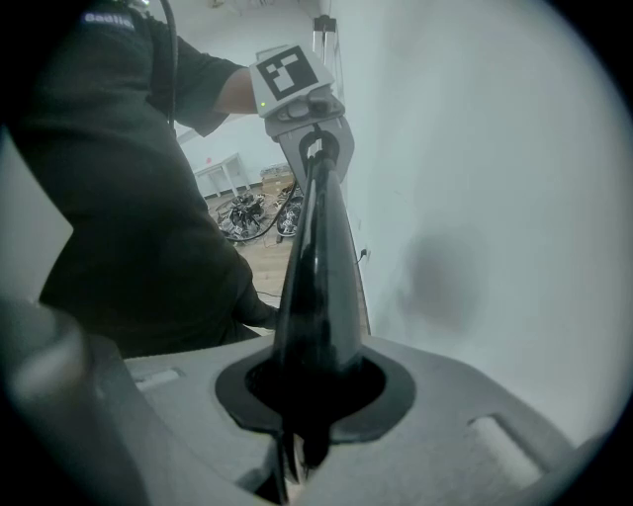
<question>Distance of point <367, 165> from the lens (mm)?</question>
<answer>659 millimetres</answer>
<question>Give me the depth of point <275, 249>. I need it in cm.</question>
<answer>150.0 centimetres</answer>
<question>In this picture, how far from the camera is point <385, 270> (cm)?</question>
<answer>57.4 centimetres</answer>
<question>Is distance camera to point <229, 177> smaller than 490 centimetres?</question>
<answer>yep</answer>
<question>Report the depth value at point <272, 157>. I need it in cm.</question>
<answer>239.1 centimetres</answer>
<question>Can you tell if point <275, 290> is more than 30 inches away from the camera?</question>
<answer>yep</answer>
